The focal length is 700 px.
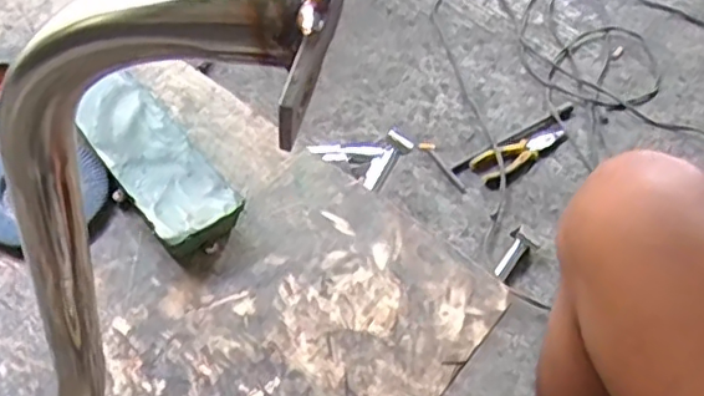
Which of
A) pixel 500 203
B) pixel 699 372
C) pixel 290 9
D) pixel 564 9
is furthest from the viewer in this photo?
pixel 564 9

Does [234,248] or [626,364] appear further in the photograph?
[234,248]

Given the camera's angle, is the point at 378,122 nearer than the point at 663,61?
Yes

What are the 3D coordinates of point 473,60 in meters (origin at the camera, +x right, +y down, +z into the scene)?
(0.229, -0.260, 1.331)

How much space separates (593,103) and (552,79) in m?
0.092

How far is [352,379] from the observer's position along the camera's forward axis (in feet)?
1.571

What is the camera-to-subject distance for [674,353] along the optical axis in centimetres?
40.1

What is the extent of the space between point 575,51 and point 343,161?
1.998ft

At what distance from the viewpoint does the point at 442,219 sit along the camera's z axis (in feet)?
3.605

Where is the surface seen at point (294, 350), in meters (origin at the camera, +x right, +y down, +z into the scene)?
(-0.040, 0.105, 0.487)

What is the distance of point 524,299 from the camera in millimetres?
996

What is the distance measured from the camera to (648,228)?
1.362ft

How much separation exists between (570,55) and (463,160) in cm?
36.2

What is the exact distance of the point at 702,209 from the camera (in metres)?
0.412

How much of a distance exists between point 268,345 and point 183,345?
5.7 centimetres

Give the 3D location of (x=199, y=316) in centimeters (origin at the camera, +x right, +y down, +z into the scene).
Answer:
(-10.7, 8.3, 49.4)

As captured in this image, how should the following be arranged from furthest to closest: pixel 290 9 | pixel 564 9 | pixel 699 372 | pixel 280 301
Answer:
pixel 564 9 > pixel 280 301 > pixel 699 372 > pixel 290 9

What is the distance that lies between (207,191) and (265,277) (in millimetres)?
77

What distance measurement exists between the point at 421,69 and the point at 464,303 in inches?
33.81

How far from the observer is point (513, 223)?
1.096m

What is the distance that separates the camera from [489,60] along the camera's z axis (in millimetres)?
1327

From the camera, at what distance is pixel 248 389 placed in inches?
18.43
